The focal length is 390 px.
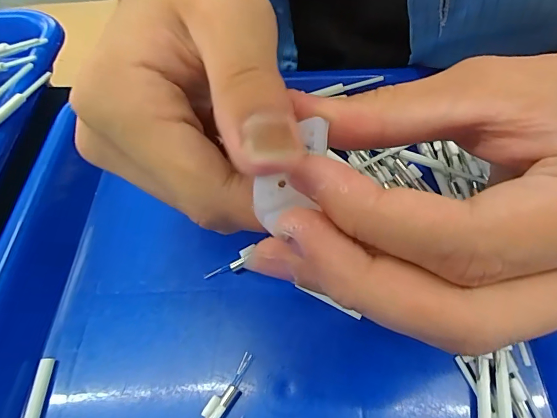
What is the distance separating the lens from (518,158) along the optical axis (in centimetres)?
10.1

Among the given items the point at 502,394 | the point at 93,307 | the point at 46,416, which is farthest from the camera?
the point at 93,307

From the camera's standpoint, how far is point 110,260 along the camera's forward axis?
0.665ft

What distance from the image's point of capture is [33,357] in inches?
7.15

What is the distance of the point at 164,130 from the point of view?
113 millimetres

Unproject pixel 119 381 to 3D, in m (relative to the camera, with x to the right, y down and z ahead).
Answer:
(-0.066, 0.072, 0.174)

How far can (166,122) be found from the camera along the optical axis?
4.50 inches

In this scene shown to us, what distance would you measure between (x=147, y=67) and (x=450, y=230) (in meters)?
0.10

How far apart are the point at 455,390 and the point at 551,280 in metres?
0.09

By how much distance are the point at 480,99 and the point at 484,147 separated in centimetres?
1.5

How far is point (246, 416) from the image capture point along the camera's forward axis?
16.0 cm

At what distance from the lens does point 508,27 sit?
5.92 inches

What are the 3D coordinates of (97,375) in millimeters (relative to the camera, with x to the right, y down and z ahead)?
(-75, 70, 177)

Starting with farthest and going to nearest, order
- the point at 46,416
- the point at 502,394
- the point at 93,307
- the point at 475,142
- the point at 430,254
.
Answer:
the point at 93,307
the point at 46,416
the point at 502,394
the point at 475,142
the point at 430,254

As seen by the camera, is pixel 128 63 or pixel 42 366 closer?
pixel 128 63

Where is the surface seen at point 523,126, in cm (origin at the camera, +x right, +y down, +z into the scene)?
(6.8, -2.3, 10.0)

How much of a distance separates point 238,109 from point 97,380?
0.462 ft

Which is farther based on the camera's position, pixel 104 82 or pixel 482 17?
pixel 482 17

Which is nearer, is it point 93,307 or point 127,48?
point 127,48

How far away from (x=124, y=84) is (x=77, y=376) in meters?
0.13

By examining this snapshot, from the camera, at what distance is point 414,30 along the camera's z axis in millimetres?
165

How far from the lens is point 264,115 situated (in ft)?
0.32

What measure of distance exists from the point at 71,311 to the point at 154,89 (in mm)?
126
